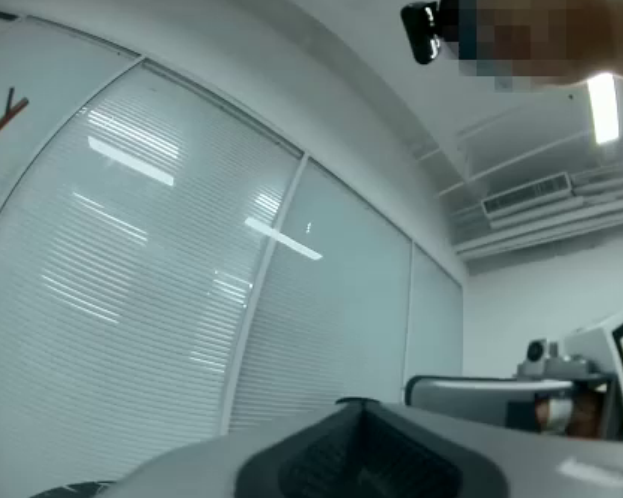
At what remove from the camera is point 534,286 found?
5.560 feet

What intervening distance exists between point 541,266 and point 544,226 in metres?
0.522

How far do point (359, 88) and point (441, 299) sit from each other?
2298 mm

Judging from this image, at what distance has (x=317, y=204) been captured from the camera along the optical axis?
145.9 cm

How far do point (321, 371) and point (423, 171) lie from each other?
2.431 meters

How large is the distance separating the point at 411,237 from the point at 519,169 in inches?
59.31

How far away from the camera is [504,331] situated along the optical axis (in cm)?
170.7

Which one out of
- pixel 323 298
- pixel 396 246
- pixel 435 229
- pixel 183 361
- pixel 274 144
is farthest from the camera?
pixel 435 229

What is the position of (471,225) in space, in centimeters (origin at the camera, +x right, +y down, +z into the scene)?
(191.2, -36.4, 236.2)

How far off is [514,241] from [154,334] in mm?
2947

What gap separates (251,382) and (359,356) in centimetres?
66.0

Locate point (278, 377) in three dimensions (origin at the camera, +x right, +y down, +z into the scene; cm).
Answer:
(-17.1, 59.7, 95.6)

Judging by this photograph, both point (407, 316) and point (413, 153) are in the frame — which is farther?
point (413, 153)

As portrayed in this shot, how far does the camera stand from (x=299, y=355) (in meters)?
1.051

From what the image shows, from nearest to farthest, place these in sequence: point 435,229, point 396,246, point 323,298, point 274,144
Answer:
1. point 323,298
2. point 274,144
3. point 396,246
4. point 435,229

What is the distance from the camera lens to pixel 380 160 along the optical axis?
6.564ft

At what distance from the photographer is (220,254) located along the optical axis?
1045 millimetres

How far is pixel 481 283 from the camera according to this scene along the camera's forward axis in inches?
86.48

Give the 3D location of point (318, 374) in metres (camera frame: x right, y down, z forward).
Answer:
(0.025, 0.652, 1.059)

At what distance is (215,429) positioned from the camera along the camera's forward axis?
0.729 m

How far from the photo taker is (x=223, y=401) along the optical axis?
0.798 m

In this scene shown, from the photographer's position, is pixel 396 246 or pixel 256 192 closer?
pixel 256 192
